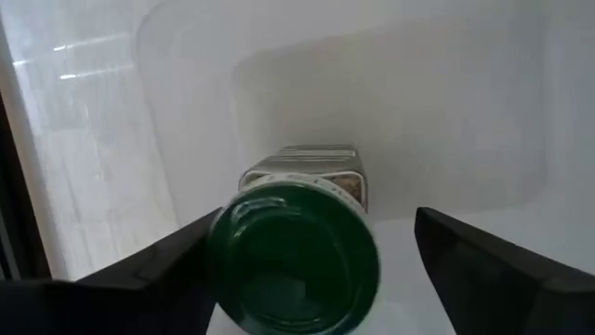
For the jar located at x=297, y=244, what's the left/right correction for the gripper? -> left: 0.011 m
What distance separates the jar located at x=297, y=244 from the camera? -> 0.073 m
